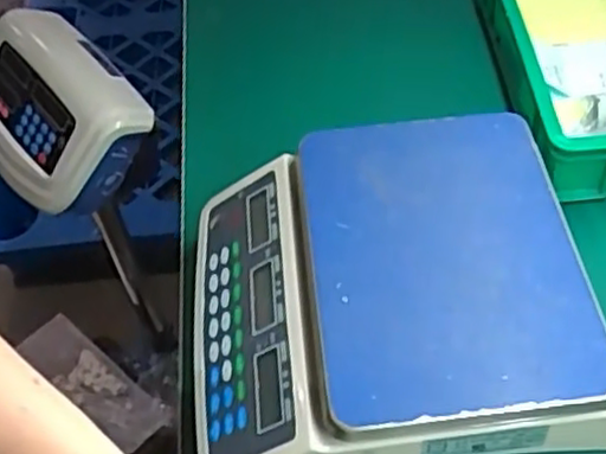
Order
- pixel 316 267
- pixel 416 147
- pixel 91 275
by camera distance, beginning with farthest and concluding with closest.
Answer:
pixel 91 275 → pixel 416 147 → pixel 316 267

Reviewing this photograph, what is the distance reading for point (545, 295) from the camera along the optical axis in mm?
539

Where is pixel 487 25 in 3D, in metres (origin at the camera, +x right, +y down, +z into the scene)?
(0.215, -0.235, 0.917)

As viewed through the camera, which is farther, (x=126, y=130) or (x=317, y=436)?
(x=126, y=130)

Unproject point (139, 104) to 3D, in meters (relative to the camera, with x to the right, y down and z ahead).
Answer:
(-0.184, -0.138, 0.911)

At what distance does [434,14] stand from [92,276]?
0.858 meters

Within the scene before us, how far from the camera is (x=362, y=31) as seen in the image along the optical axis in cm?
108.9

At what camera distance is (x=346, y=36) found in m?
1.129

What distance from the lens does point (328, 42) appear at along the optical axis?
1.160 meters

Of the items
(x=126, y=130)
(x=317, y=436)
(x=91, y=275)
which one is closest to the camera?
(x=317, y=436)

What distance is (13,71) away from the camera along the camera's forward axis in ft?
3.105

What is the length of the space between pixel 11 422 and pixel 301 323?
212mm

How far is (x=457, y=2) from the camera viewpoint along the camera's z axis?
3.210 ft

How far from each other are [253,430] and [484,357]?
15.6 centimetres

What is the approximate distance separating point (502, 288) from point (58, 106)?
22.34 inches

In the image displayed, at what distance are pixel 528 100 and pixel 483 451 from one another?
1.128ft

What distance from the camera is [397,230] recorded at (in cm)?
56.6

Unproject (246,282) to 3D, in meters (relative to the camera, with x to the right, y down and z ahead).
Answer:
(-0.041, 0.041, 0.605)

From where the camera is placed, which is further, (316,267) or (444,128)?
(444,128)

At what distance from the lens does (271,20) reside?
1.172m

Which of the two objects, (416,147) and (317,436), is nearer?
(317,436)

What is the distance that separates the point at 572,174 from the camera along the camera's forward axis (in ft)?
2.287

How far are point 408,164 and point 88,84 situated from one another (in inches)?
18.20
